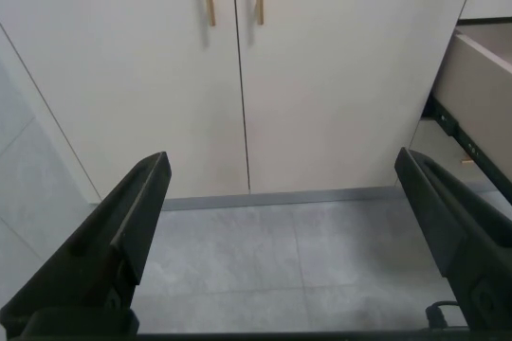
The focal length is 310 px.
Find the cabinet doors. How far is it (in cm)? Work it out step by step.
Position in the image: (338, 85)
Endpoints: (243, 96), (426, 96)
Apparent size = 426 - 243 = 183 px
Actual size ≈ 41.5 cm
Depth = focal length · actual size / apparent size = 310 · 41.5 / 183 = 70.3 cm
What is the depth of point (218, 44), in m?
0.583
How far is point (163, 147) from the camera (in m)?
0.744
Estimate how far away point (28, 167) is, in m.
0.629
